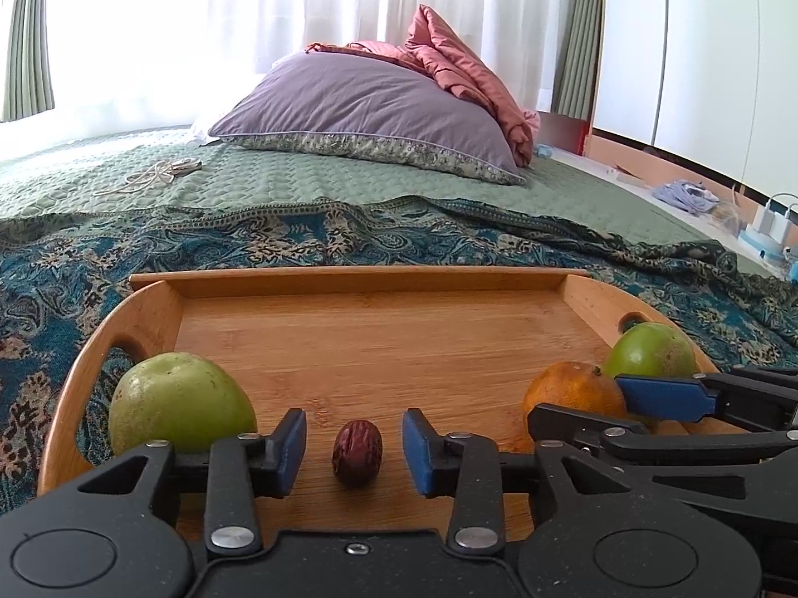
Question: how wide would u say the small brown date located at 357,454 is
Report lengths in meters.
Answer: around 0.020 m

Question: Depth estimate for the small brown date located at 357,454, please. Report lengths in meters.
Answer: around 0.159 m

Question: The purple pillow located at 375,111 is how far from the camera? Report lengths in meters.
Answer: around 0.792 m

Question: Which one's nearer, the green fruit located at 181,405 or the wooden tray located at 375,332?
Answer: the green fruit

